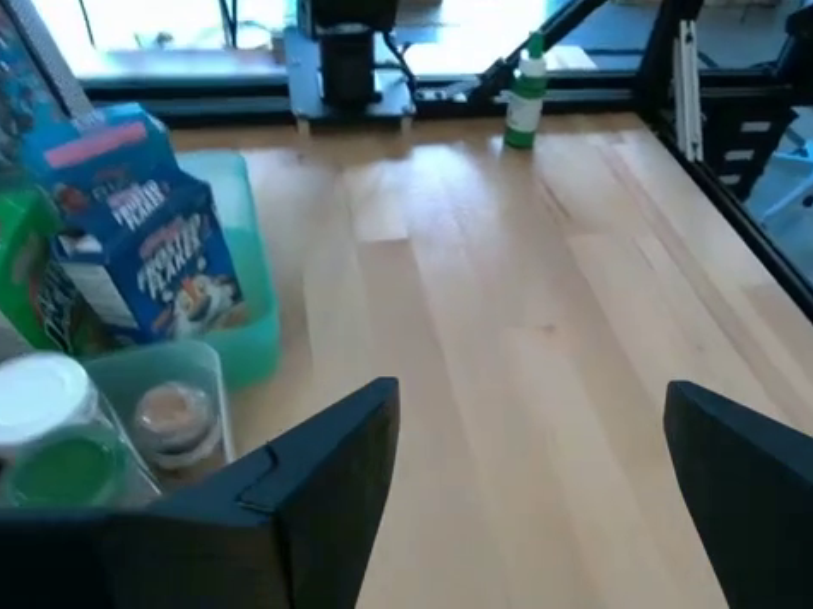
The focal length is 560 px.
Question: How far does the hand have to reach forward to get level with the box at column 141, row 252?
(A) 0.19 meters
(B) 0.73 meters
(C) 0.10 meters
(D) 0.37 meters
Answer: A

Question: Is the target, the white cap at column 31, row 397, left or right of where the fingers are?
(A) left
(B) right
Answer: A

Question: left or right to line up w/ the box at column 141, row 252?
(A) right
(B) left
Answer: B

